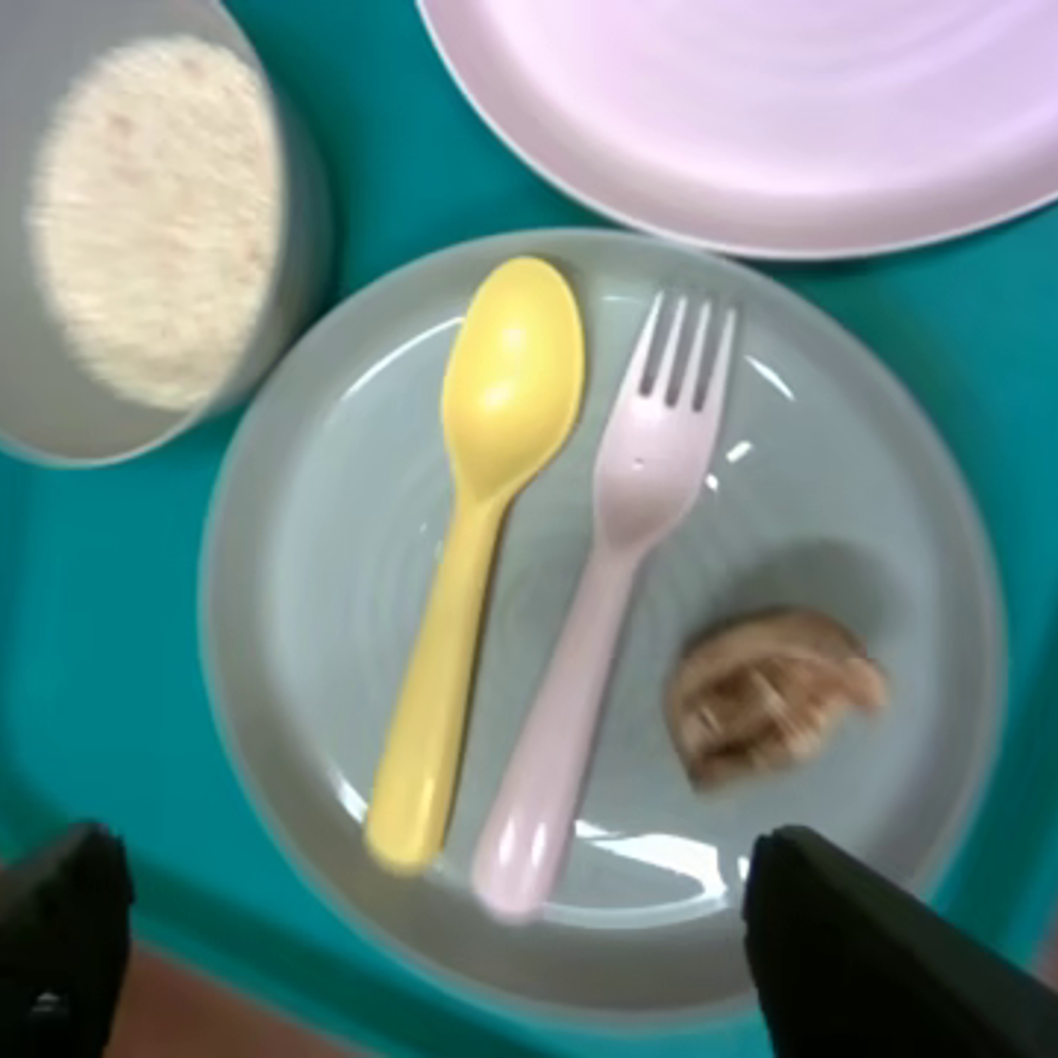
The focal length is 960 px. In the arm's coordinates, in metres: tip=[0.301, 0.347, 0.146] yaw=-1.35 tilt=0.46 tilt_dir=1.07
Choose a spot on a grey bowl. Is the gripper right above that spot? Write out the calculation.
Grey bowl: pixel (4, 57)
Where the gripper would land: (651, 595)
Error right in the picture ≈ -0.165 m
Error up in the picture ≈ 0.135 m
Picture right, in the arm's axes = (cos(yaw), sin(yaw)) = (cos(-1.35), sin(-1.35)) = (0.219, -0.976)
Picture up, in the arm's axes = (-sin(yaw), cos(yaw)) = (0.976, 0.219)
Move = error right × picture right + error up × picture up = -0.165 × (0.219, -0.976) + 0.135 × (0.976, 0.219) = (0.096, 0.191) m
Goal = tip + move = (0.301, 0.347) + (0.096, 0.191) = (0.397, 0.538) m
Length of the move = √(0.096² + 0.191²) = 0.214 m
Lined up (within 0.02 m)? 0.214 ≥ 0.02, so no
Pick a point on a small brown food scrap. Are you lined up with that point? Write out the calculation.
Small brown food scrap: pixel (774, 674)
Where the gripper would land: (651, 595)
Error right in the picture ≈ 0.029 m
Error up in the picture ≈ -0.013 m
Picture right, in the arm's axes = (cos(yaw), sin(yaw)) = (cos(-1.35), sin(-1.35)) = (0.219, -0.976)
Picture up, in the arm's axes = (-sin(yaw), cos(yaw)) = (0.976, 0.219)
Move = error right × picture right + error up × picture up = 0.029 × (0.219, -0.976) + (-0.013) × (0.976, 0.219) = (-0.006, -0.031) m
Goal = tip + move = (0.301, 0.347) + (-0.006, -0.031) = (0.295, 0.316) m
Length of the move = √((-0.006)² + (-0.031)²) = 0.032 m
Lined up (within 0.02 m)? 0.032 ≥ 0.02, so no
